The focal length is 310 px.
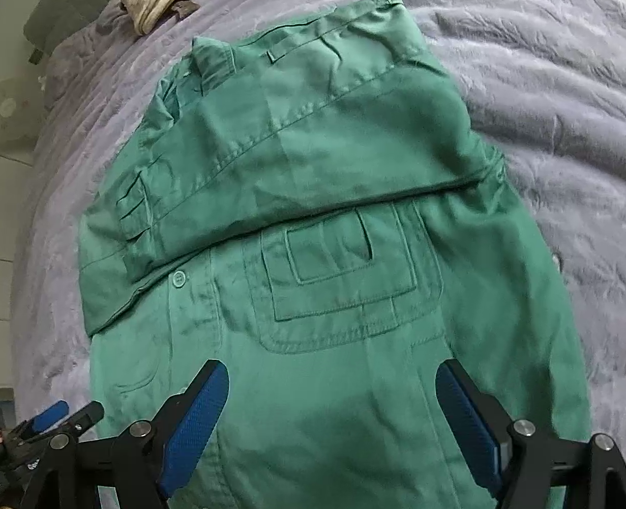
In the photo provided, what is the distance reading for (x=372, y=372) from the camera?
0.17 m

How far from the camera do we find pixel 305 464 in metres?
0.16

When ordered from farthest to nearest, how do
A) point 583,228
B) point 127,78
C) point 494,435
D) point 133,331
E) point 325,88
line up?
point 127,78 > point 133,331 > point 325,88 > point 583,228 > point 494,435

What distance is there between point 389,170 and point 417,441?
0.16m

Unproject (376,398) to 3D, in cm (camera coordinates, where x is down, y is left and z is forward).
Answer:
(8.0, -3.5, 16.0)

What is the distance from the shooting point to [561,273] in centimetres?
14.0

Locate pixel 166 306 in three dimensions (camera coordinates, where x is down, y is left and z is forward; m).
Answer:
(0.045, 0.137, 0.266)

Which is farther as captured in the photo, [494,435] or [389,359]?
[389,359]

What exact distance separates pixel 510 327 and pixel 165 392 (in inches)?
10.88

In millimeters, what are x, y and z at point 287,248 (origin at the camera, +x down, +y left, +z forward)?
(-4, 18, 218)

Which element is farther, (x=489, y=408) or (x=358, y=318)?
(x=358, y=318)

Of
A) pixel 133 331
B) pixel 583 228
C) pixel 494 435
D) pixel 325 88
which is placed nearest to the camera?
pixel 494 435

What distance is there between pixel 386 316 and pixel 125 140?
44.8 cm

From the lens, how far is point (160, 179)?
0.30 metres

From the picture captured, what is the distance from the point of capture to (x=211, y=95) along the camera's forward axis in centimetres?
28.8

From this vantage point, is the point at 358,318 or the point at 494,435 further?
the point at 358,318

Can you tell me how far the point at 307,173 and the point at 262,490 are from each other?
0.22 m

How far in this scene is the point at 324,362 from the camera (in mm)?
184

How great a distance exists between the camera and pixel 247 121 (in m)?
0.26

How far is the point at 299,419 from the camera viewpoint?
17.5 cm

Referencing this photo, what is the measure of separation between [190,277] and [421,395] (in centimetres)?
20.4

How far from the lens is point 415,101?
0.19 metres

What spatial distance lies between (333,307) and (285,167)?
11.0 cm
